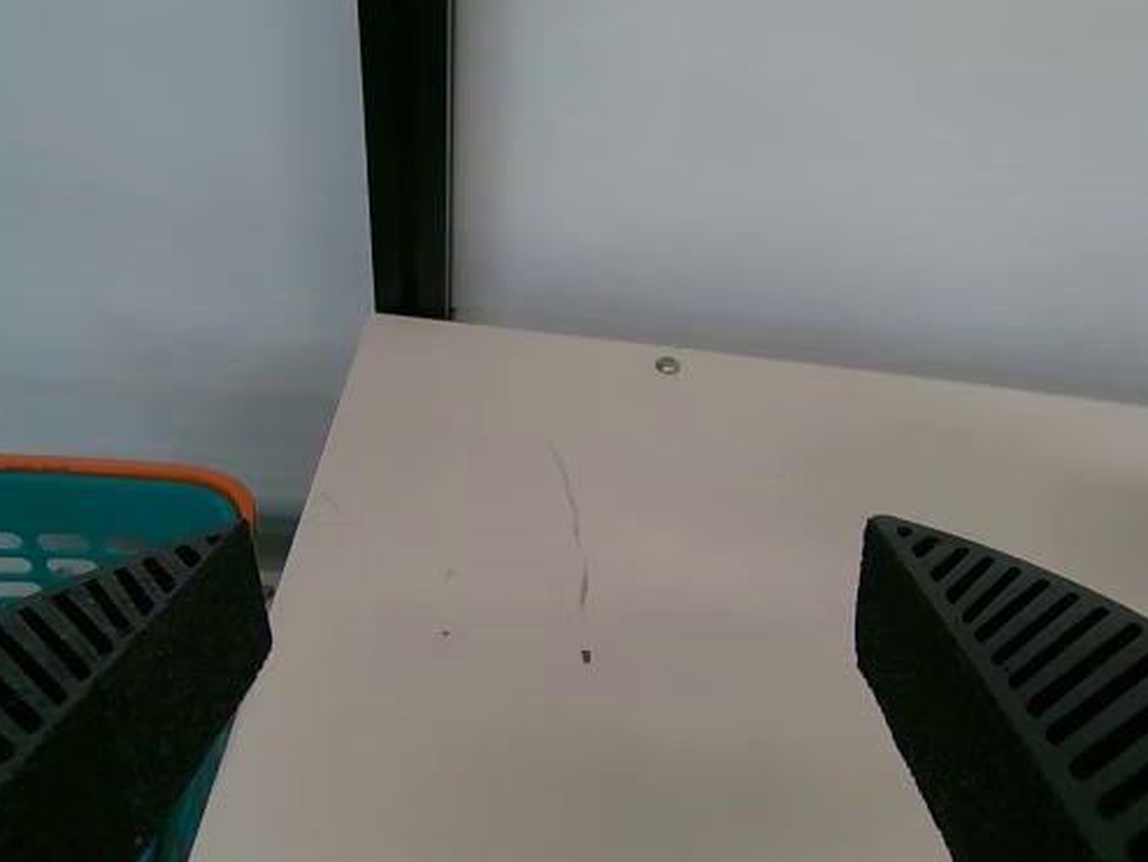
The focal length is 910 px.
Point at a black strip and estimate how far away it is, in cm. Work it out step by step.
Position in the image: (410, 96)
Edge pixels: (368, 154), (449, 154)
Size in pixels = 449 - 368 = 81 px
True size ≈ 4.0 cm
Distance from the camera = focal length * true size / size in pixels = 910 * 4.0 / 81 = 44.9 cm
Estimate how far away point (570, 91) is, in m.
0.471
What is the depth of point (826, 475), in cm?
47.1
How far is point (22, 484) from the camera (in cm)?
46.2
